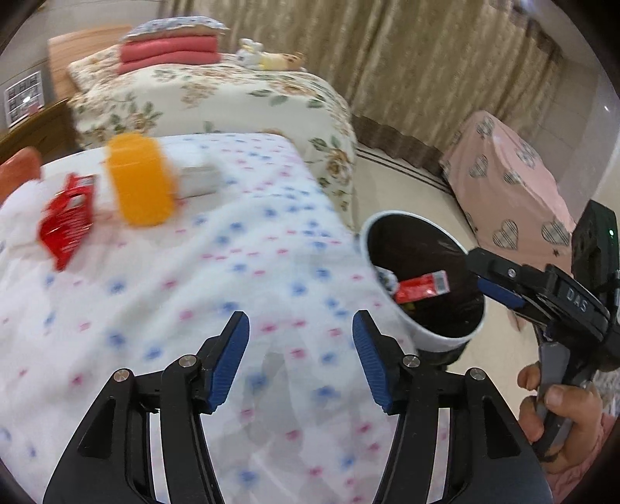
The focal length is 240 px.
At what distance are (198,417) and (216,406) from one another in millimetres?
11

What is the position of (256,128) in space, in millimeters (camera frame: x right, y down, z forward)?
(-149, -442, 751)

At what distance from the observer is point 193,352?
12.7 centimetres

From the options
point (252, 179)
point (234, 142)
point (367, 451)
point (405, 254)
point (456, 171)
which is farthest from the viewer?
point (456, 171)

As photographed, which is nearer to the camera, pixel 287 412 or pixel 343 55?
pixel 287 412

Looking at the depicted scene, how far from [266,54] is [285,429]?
56.43 inches

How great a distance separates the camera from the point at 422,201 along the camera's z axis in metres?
1.460

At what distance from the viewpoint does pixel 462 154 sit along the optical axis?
4.857 feet

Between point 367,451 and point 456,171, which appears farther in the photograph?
point 456,171

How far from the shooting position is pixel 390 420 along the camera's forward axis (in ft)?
0.397

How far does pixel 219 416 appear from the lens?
0.106m

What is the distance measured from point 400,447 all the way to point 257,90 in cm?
93.7

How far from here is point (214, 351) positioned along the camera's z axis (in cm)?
8.2

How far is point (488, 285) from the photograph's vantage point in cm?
18.8

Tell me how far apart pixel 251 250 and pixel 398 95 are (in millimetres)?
1991

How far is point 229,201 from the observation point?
221 mm

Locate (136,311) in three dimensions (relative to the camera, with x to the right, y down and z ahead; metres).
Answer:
(-0.109, 0.038, 0.130)
